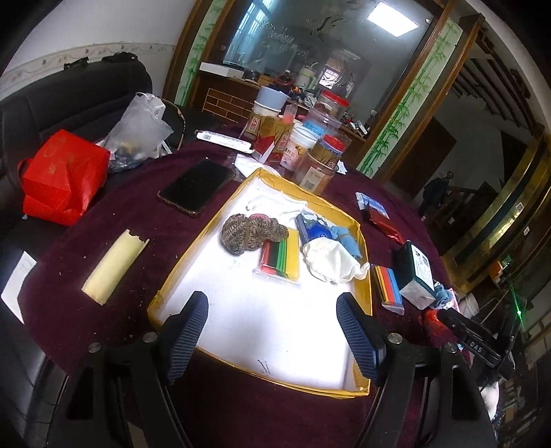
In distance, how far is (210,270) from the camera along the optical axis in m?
0.24

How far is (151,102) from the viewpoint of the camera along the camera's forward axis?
777mm

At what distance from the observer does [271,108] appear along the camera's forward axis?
43.0 centimetres

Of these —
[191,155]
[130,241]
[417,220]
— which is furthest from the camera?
[417,220]

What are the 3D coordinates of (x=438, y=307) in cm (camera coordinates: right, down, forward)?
(35.5, 14.9, 32.8)

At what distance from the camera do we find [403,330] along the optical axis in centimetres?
30.0

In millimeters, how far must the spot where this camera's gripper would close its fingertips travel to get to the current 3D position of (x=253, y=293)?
117

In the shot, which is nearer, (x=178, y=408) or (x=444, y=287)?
(x=178, y=408)

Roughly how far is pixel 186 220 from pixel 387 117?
135.8 centimetres

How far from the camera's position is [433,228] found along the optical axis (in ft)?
8.99

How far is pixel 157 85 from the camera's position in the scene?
108.2cm

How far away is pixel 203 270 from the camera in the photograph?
233 millimetres

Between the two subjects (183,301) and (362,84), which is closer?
(183,301)

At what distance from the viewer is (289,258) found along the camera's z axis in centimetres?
28.1

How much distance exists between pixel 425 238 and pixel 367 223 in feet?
1.28

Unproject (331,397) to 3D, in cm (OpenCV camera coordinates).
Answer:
(6.7, 18.1, 18.1)

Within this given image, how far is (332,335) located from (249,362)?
117 mm

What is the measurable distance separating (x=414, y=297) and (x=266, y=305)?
318 mm

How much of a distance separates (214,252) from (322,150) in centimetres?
30.8

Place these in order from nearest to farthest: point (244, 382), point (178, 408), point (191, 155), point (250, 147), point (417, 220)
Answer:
point (178, 408), point (244, 382), point (191, 155), point (250, 147), point (417, 220)

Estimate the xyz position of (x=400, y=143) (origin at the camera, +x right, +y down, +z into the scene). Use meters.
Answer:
(0.907, -0.665, 1.188)

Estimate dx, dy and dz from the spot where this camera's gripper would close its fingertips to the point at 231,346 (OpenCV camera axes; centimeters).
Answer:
(-4.0, 7.3, 5.7)

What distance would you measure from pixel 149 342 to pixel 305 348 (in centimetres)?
19.4

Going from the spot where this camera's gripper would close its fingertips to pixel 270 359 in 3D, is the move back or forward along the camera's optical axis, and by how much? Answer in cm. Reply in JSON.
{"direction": "forward", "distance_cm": 6.2}

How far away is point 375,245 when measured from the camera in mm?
447

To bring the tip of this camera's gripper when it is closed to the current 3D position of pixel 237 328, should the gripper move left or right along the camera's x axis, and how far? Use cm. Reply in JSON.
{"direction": "left", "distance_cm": 3.5}

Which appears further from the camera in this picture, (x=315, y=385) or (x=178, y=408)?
(x=315, y=385)
